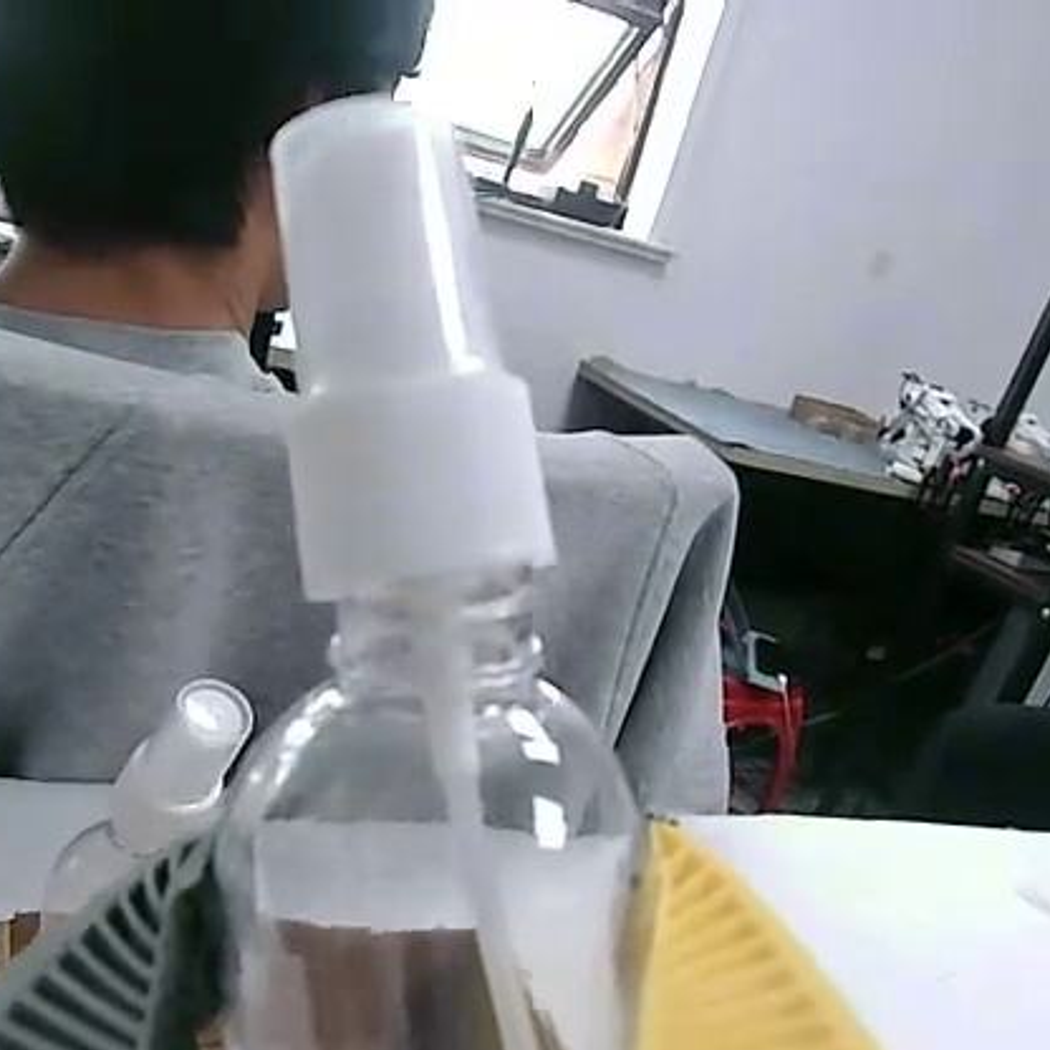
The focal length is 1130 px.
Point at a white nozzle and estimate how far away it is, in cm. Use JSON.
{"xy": [417, 480], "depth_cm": 9.3}
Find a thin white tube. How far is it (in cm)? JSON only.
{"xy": [448, 662], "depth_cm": 9.6}
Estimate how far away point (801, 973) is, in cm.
9.1
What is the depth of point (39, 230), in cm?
51.9
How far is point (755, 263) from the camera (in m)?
2.69
